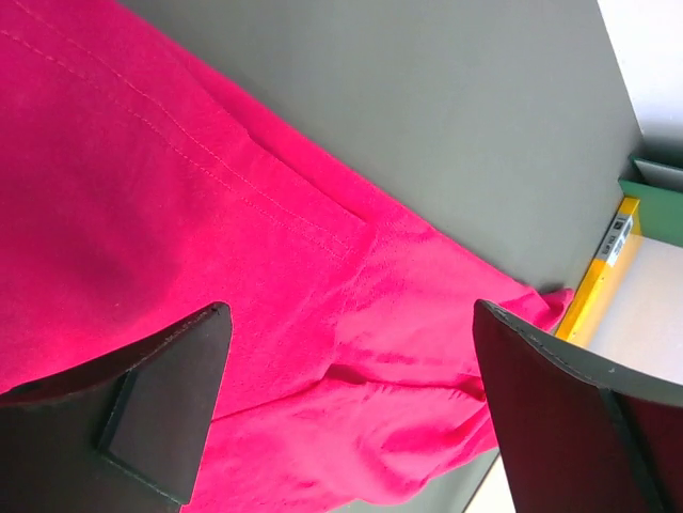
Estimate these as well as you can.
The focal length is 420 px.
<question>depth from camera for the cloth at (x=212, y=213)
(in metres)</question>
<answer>Around 0.165 metres.</answer>
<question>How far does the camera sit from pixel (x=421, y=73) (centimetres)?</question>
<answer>Around 22.4 centimetres.</answer>
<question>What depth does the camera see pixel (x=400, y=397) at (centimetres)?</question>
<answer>Around 33.4 centimetres.</answer>
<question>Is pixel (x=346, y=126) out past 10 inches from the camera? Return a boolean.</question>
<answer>False</answer>
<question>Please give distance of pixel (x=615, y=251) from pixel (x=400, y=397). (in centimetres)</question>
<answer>Around 42.4 centimetres.</answer>
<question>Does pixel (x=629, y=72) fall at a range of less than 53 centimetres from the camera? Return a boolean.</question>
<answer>True</answer>
